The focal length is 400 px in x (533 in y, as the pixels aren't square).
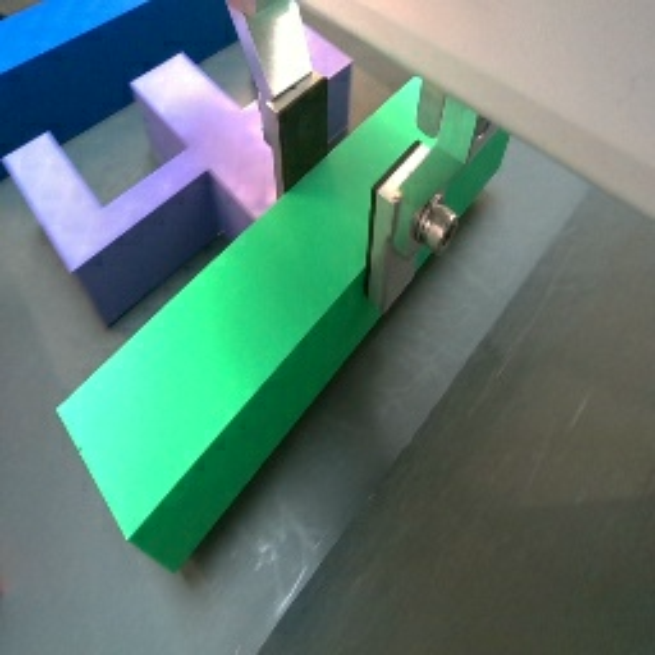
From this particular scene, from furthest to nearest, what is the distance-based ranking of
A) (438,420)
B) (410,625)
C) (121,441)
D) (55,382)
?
(55,382) > (438,420) > (121,441) > (410,625)

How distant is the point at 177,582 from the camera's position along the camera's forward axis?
0.133 metres

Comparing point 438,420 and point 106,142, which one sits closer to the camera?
point 438,420

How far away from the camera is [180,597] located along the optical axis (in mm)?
131

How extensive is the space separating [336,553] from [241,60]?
0.237 metres

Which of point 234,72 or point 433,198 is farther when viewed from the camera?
point 234,72

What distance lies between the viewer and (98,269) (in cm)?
15.7

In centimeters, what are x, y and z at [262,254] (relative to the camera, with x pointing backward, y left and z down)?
(-14.4, 2.1, -2.0)

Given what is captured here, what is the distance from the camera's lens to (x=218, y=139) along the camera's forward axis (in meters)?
0.181

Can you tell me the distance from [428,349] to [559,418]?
0.213ft

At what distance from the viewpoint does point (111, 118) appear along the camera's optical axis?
0.235 metres

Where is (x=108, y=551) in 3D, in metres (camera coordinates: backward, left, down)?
(-0.137, 0.073, 0.058)

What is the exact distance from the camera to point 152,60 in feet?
0.778

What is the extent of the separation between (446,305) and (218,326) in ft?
0.341

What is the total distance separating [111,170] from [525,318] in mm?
213

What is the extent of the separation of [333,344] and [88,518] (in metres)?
0.100

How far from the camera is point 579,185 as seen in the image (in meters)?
0.216

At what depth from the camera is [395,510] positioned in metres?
0.124

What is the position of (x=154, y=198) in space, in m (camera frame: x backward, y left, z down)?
(-0.165, 0.069, -0.040)

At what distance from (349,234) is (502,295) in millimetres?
83

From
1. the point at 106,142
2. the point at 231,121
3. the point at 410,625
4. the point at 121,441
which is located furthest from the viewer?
the point at 106,142

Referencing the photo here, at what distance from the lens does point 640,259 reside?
138 millimetres

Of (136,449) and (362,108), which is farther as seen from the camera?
(362,108)
